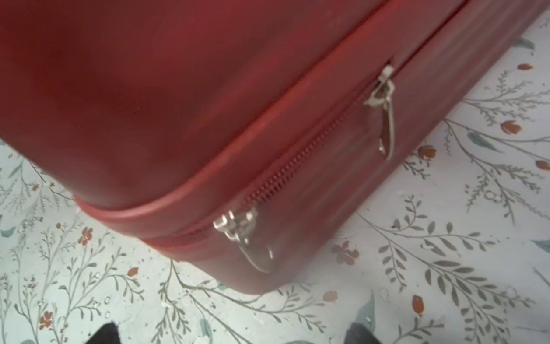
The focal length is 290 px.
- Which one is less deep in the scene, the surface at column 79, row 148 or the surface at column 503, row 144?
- The surface at column 79, row 148
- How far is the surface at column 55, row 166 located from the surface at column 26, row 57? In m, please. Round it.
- 0.03 m
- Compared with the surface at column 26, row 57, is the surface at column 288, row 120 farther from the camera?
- Yes
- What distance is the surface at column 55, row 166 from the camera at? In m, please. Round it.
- 0.07 m
